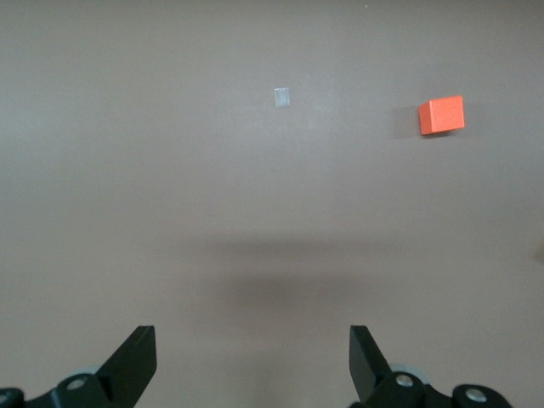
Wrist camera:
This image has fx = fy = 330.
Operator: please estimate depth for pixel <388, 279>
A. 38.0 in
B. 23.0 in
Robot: B
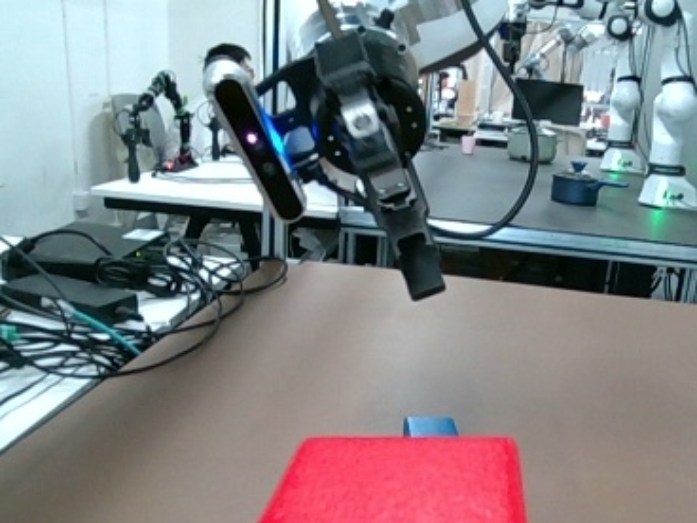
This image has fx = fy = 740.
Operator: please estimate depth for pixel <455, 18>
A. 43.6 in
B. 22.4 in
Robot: B
